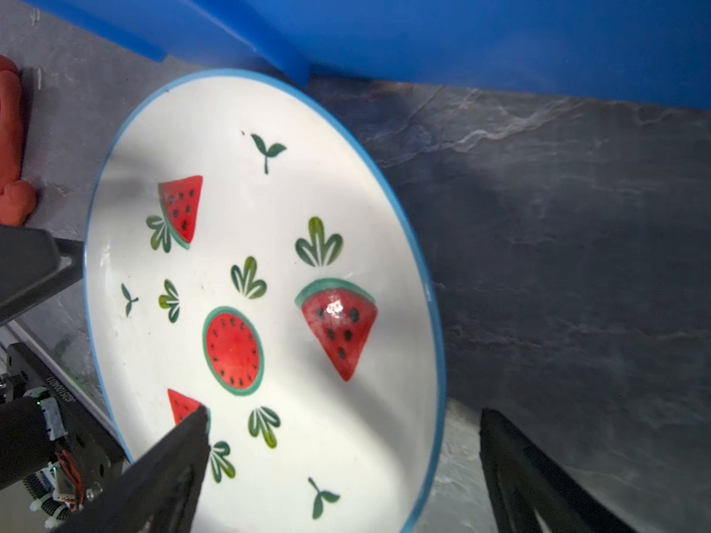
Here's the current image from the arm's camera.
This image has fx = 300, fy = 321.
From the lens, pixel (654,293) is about 95 millimetres away.
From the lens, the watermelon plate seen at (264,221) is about 123 millimetres away.
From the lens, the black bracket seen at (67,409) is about 253 millimetres away.
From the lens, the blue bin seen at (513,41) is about 73 millimetres away.
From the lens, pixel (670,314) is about 94 millimetres away.
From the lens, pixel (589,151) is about 98 millimetres away.
